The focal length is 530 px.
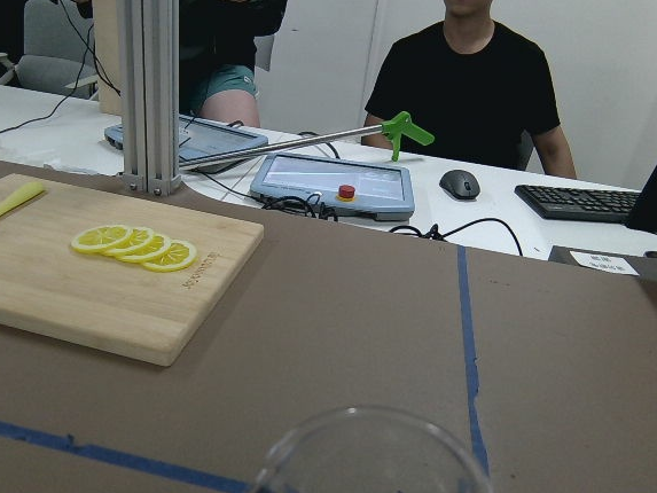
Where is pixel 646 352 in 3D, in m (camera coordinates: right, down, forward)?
(0.302, 0.101, 0.511)

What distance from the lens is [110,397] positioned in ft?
1.249

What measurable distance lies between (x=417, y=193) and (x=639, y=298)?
544mm

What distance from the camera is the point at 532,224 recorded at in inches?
40.22

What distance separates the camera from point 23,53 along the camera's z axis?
2.413 m

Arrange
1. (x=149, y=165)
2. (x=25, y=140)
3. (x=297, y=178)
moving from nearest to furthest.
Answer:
1. (x=149, y=165)
2. (x=297, y=178)
3. (x=25, y=140)

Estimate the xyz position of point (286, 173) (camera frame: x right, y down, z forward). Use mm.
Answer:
(-82, -141, 1022)

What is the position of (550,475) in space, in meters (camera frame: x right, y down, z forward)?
(0.153, 0.157, 0.370)

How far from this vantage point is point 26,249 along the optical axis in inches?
19.85

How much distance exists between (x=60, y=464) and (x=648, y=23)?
8.622 ft

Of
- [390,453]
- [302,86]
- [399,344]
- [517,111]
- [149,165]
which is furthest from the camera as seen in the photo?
[302,86]

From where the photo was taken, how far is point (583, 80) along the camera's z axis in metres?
2.343

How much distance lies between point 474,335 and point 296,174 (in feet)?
1.985

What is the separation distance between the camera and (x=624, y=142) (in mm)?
2433

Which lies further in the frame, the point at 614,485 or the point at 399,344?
the point at 399,344

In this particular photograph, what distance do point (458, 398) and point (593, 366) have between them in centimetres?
14.8

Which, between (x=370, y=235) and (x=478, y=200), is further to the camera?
(x=478, y=200)

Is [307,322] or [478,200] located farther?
[478,200]

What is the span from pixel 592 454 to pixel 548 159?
4.238 ft

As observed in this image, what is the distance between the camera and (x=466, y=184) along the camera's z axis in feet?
3.609

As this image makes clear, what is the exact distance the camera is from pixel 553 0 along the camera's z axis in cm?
222.0

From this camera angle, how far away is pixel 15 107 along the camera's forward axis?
127.9 cm

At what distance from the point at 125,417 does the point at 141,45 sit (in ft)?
1.372
